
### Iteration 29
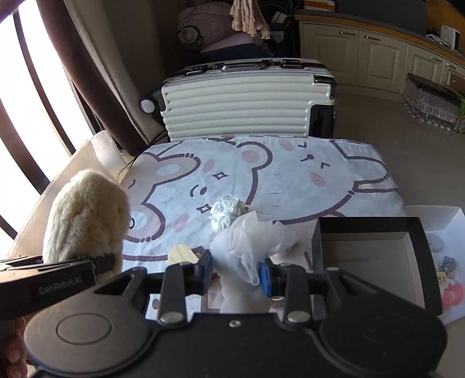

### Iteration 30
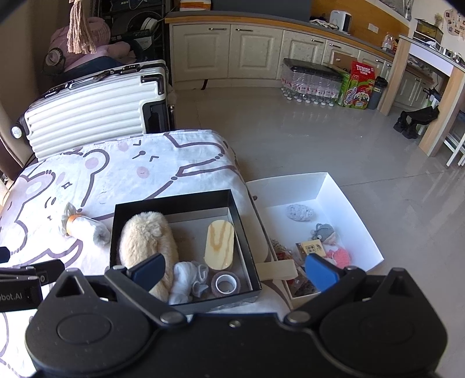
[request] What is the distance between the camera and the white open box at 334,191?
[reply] 578mm
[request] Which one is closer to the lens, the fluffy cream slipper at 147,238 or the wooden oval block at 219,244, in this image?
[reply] The fluffy cream slipper
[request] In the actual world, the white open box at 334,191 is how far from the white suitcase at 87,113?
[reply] 734mm
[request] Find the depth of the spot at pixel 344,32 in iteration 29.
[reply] 839mm
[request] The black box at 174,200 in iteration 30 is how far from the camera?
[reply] 345mm
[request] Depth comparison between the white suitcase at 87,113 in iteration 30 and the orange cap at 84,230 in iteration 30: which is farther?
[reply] The white suitcase
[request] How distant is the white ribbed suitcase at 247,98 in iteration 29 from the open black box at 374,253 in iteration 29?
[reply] 452mm
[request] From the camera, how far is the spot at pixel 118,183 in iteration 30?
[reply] 440mm
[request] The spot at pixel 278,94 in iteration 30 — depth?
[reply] 1299mm
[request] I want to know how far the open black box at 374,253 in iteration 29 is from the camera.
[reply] 319mm
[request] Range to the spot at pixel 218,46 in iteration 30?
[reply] 1081mm
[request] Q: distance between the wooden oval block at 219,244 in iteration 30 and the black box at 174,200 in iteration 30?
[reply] 102mm
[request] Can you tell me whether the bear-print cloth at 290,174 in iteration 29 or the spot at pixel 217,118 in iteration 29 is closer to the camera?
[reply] The bear-print cloth at 290,174 in iteration 29
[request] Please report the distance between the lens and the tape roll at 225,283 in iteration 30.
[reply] 298mm
